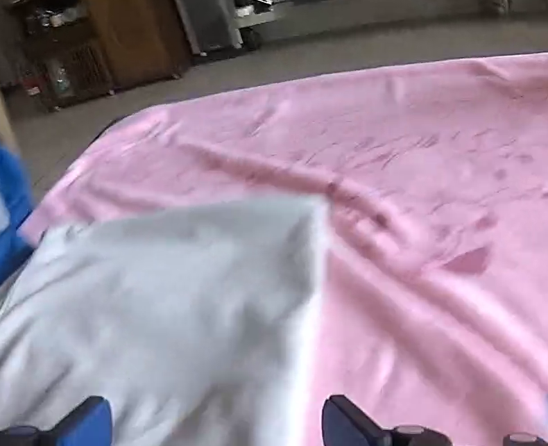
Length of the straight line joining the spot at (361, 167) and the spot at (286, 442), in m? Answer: 0.244 metres
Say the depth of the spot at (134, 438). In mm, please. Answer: 218 millimetres
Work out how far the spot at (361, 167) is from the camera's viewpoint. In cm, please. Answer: 39.5 centimetres
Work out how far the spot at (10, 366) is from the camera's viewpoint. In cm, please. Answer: 27.5 centimetres
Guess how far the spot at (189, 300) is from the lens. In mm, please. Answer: 299 millimetres
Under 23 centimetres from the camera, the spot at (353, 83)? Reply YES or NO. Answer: NO
